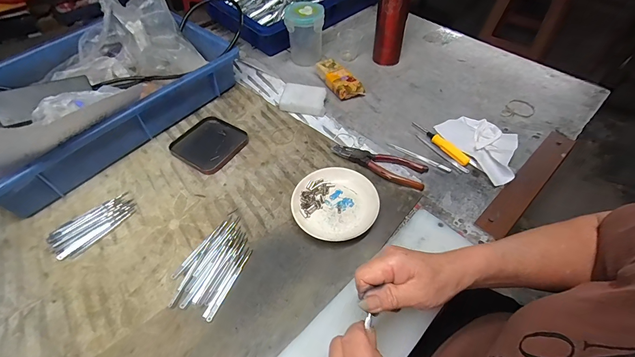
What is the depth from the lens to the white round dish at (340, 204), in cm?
44.6
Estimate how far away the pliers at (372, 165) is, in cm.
49.6
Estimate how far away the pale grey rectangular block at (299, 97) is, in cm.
59.3
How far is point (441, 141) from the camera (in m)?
0.51
